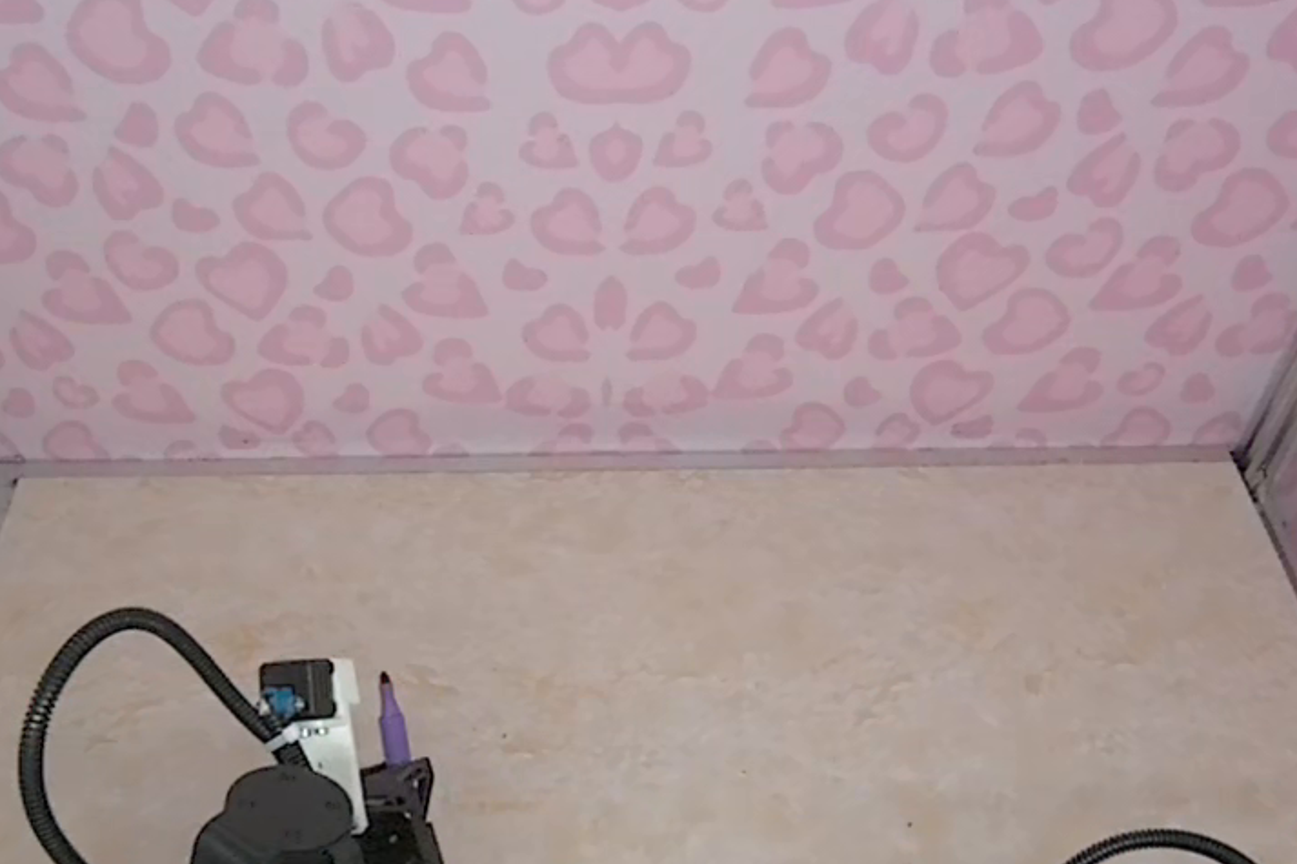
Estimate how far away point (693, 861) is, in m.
0.988
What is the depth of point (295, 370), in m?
1.191
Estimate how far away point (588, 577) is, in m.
1.161
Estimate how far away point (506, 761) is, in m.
1.041
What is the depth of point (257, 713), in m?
0.666
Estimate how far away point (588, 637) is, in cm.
111.1
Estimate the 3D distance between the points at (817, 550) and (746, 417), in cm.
14.6
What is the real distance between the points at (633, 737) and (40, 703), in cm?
56.9
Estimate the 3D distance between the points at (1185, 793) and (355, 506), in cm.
71.3
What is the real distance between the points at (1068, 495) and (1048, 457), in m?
0.062
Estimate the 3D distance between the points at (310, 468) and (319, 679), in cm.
57.3
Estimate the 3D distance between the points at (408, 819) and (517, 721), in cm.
37.4
